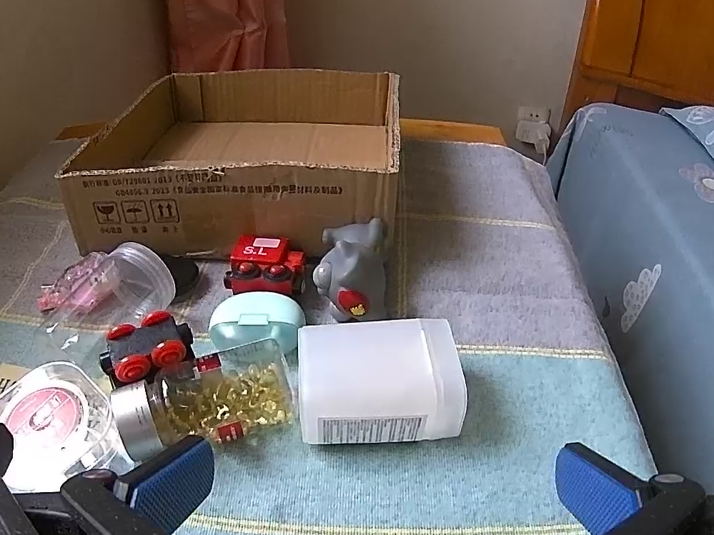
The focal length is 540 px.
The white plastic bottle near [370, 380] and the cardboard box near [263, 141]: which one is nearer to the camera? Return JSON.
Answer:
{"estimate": "white plastic bottle"}
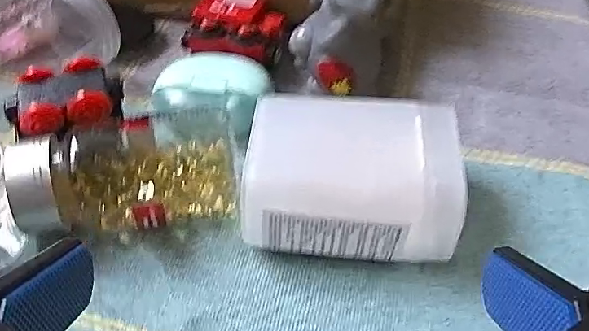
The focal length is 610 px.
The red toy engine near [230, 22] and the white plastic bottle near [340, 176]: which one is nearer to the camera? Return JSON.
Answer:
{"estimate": "white plastic bottle"}
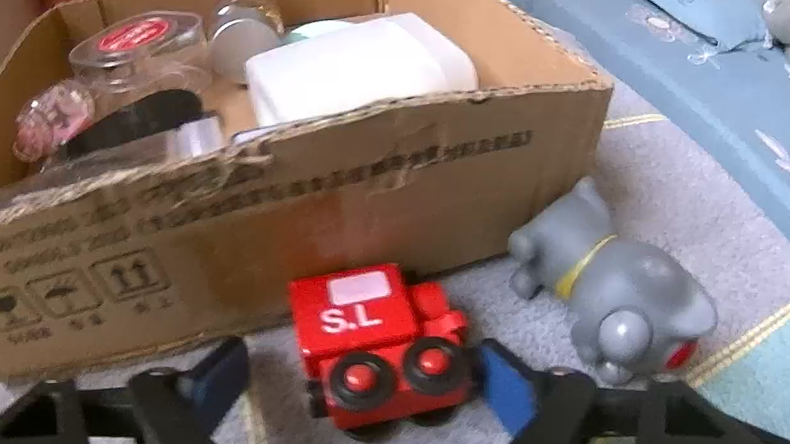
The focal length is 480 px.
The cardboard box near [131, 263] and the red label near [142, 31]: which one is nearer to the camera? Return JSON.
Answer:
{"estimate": "cardboard box"}
